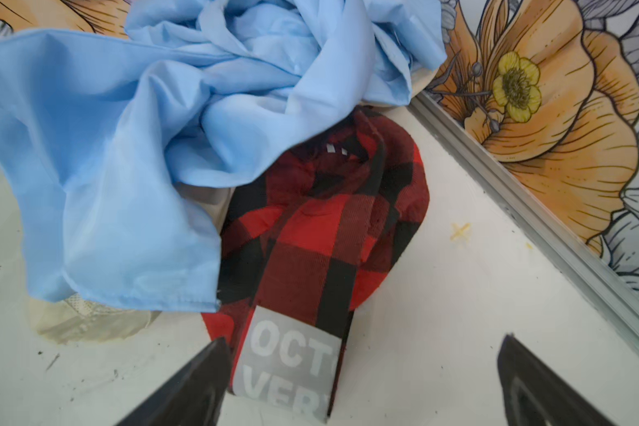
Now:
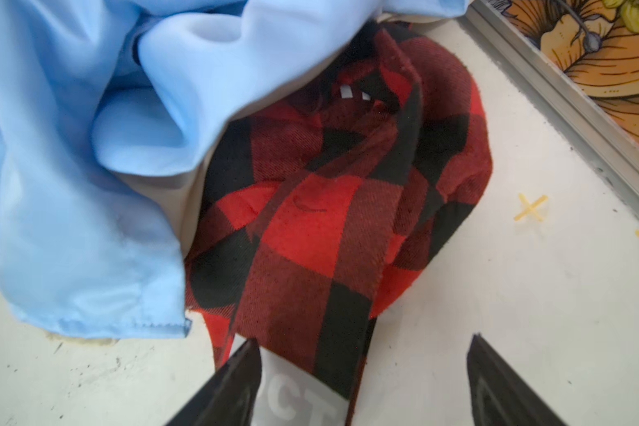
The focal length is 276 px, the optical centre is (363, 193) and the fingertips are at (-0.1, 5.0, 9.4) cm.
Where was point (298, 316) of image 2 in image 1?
[305, 285]
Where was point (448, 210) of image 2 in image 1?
[403, 228]
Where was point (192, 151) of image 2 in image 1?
[250, 171]
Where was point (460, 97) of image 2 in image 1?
[407, 152]
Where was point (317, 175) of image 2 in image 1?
[316, 198]
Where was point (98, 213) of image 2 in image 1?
[179, 210]
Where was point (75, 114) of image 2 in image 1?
[163, 149]
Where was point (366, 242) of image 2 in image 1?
[353, 231]
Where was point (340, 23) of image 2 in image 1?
[343, 106]
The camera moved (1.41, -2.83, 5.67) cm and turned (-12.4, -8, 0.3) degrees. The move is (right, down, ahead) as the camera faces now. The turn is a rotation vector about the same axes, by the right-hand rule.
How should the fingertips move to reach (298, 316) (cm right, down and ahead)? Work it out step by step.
Same point in image 1: (305, 285)
Lens distortion: small
Without the rotation = (305, 285) rotated by (12.4, 8, -0.3) degrees = (346, 221)
Disparity in y = 221 - 316 = -95 px
Pixels from centre = 221 - 193 = 28 px
Depth = (focal length · move down - pixels from centre · move ahead) / disparity = (276 · (-2.83) - 28 · 5.67) / (-95) = (-781.08 - 158.76) / (-95) = -939.84 / (-95) = 9.9 cm
Right of the camera ≈ -2.3 cm
Down from the camera ≈ 4.1 cm
Offset = (right, down, depth) - fingertips = (-2.3, 4.1, 9.9) - (-0.1, 5.0, 9.4) = (-2.2, -0.9, 0.5) cm
Is that point where the fingertips would close? maybe
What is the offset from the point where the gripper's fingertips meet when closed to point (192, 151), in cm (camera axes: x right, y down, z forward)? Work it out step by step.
Same point in image 1: (250, 171)
Lens distortion: small
Without the rotation = (250, 171) rotated by (12.4, 8, -0.3) degrees = (289, 112)
Disparity in x = 289 - 192 = 97 px
Pixels from centre = 289 - 363 = -74 px
Depth = (focal length · move right - pixels from centre · move ahead) / disparity = (276 · 1.41 - (-74) · 5.67) / 97 = (389.16 - (-419.58)) / 97 = 808.74 / 97 = 8.3 cm
Right of the camera = (x - centre x) · depth / focal length = (192 - 363) · 8.3 / 276 = -5.1 cm
Down from the camera = (y - centre y) · depth / focal length = (151 - 193) · 8.3 / 276 = -1.3 cm
Offset = (right, down, depth) - fingertips = (-5.1, -1.3, 8.3) - (-0.1, 5.0, 9.4) = (-5.0, -6.3, -1.1) cm
Is that point where the fingertips would close? no
